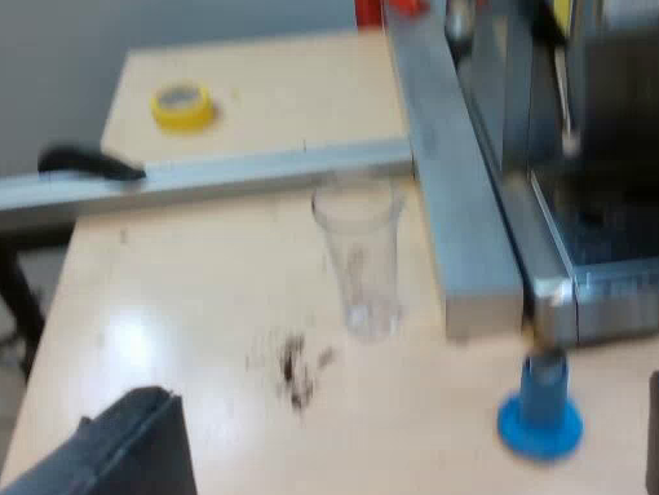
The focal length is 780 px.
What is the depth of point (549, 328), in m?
0.497
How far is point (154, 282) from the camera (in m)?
0.583
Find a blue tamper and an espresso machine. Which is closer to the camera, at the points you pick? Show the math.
Blue tamper: at (539, 423), depth ≈ 45.4 cm
Espresso machine: at (631, 75), depth ≈ 52.3 cm
Compare the depths: 45.4 < 52.3
Closer to the camera: blue tamper
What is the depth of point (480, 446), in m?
0.467
